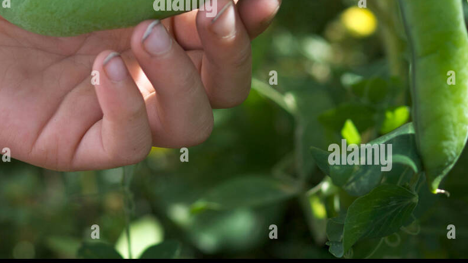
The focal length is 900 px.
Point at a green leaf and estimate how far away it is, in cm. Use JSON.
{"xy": [373, 171], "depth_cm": 19.7}
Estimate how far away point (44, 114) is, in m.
0.25
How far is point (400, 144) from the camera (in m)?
0.20
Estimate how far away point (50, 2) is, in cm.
21.3
